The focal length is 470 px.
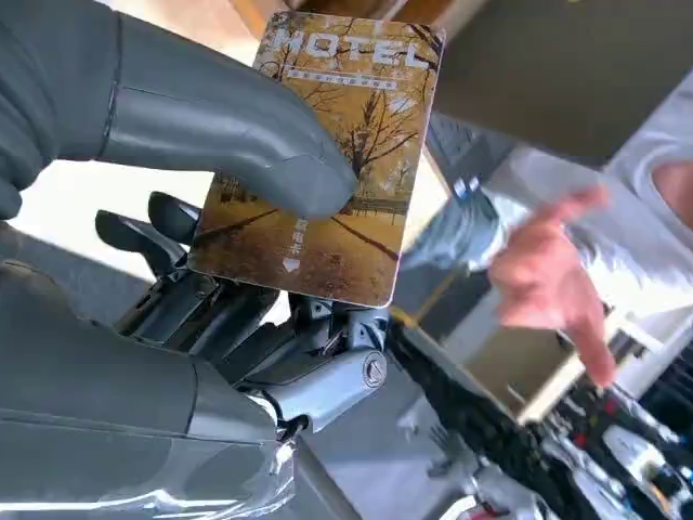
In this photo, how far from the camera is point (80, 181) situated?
34.4 cm

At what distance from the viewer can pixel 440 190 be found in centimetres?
65.7

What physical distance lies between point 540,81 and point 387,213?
1.075ft

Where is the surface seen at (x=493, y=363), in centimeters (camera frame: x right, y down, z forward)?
(79.6, 56.2, 253.6)

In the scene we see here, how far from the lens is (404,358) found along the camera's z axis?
2195 mm

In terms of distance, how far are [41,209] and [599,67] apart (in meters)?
0.429

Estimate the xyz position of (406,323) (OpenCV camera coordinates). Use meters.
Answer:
(0.325, 0.343, 2.535)

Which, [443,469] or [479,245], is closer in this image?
[479,245]

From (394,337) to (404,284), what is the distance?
26.8 cm

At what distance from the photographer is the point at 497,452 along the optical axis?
1.780m

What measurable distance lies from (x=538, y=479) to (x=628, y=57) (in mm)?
1726

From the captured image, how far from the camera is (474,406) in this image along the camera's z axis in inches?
78.92

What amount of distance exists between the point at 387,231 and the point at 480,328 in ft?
9.081

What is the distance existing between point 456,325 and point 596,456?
1.681m

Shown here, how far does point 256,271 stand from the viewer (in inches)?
4.88

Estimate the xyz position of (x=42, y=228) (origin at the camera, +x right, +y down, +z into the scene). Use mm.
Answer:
(-227, -24, 346)

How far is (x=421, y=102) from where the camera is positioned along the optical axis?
0.125 meters

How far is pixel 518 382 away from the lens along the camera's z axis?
7.810 feet

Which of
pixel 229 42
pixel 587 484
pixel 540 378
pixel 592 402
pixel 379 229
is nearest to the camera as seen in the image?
pixel 379 229

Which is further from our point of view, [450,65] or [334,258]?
[450,65]

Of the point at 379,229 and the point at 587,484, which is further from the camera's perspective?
the point at 587,484

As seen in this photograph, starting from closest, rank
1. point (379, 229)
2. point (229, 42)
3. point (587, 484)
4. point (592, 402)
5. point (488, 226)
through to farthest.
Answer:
point (379, 229)
point (229, 42)
point (488, 226)
point (587, 484)
point (592, 402)

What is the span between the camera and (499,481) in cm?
165.0
